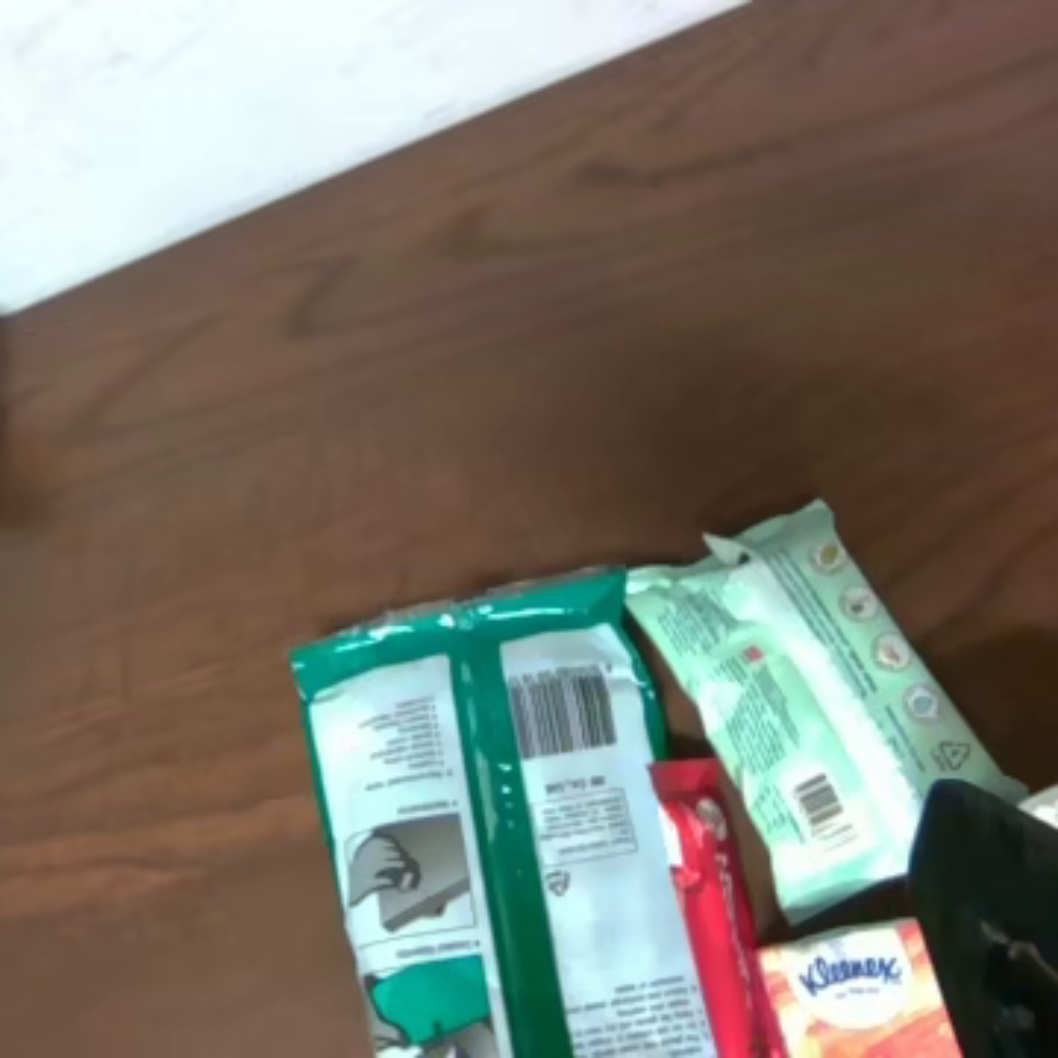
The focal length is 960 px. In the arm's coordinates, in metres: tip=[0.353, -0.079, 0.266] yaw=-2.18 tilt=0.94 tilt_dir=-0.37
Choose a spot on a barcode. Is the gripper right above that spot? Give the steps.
Barcode: pixel (556, 700)
Where the gripper would land: (663, 971)
Error right in the image ≈ -0.028 m
Error up in the image ≈ 0.091 m
Image right, in the arm's axes = (cos(yaw), sin(yaw)) = (cos(-2.18), sin(-2.18)) = (-0.572, -0.820)
Image up, in the arm's axes = (-sin(yaw), cos(yaw)) = (0.820, -0.572)
Move = error right · image right + error up · image up = -0.028 · (-0.572, -0.820) + 0.091 · (0.820, -0.572) = (0.091, -0.029) m
Target = tip + move = (0.353, -0.079) + (0.091, -0.029) = (0.444, -0.108) m
Length of the move = √(0.091² + (-0.029)²) = 0.096 m
Lined up (within 0.02 m)? 0.096 ≥ 0.02, so no
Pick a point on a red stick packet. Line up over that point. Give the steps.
Red stick packet: pixel (689, 780)
Where the gripper would land: (663, 971)
Error right in the image ≈ 0.016 m
Error up in the image ≈ 0.061 m
Image right, in the arm's axes = (cos(yaw), sin(yaw)) = (cos(-2.18), sin(-2.18)) = (-0.572, -0.820)
Image up, in the arm's axes = (-sin(yaw), cos(yaw)) = (0.820, -0.572)
Move = error right · image right + error up · image up = 0.016 · (-0.572, -0.820) + 0.061 · (0.820, -0.572) = (0.041, -0.048) m
Target = tip + move = (0.353, -0.079) + (0.041, -0.048) = (0.394, -0.127) m
Length of the move = √(0.041² + (-0.048)²) = 0.063 m
Already lined up (within 0.02 m)? 0.063 ≥ 0.02, so no
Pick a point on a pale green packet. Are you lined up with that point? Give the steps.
Pale green packet: pixel (839, 730)
Where the gripper would land: (663, 971)
Error right in the image ≈ 0.068 m
Error up in the image ≈ 0.073 m
Image right, in the arm's axes = (cos(yaw), sin(yaw)) = (cos(-2.18), sin(-2.18)) = (-0.572, -0.820)
Image up, in the arm's axes = (-sin(yaw), cos(yaw)) = (0.820, -0.572)
Move = error right · image right + error up · image up = 0.068 · (-0.572, -0.820) + 0.073 · (0.820, -0.572) = (0.021, -0.098) m
Target = tip + move = (0.353, -0.079) + (0.021, -0.098) = (0.374, -0.177) m
Length of the move = √(0.021² + (-0.098)²) = 0.100 m
Lined up (within 0.02 m)? 0.100 ≥ 0.02, so no
